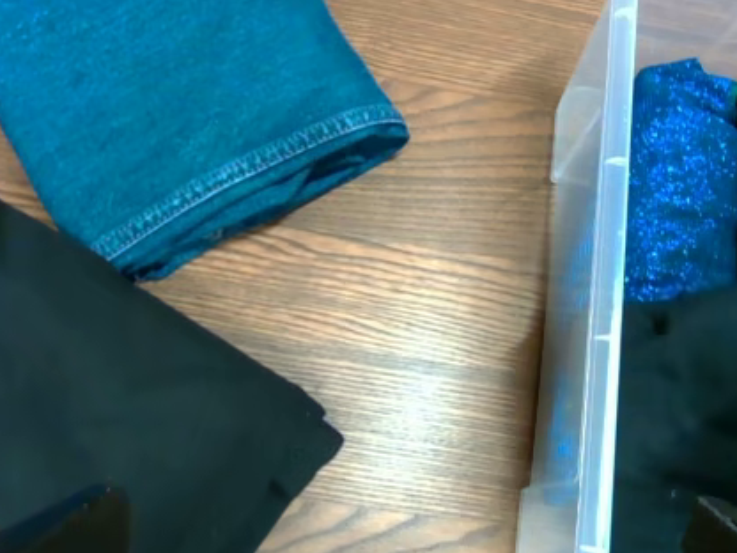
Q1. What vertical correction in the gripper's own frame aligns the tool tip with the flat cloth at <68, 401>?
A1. Down 3.4 inches.

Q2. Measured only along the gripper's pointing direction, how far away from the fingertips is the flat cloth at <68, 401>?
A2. 6.2 inches.

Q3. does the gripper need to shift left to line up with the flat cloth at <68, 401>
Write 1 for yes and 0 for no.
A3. 1

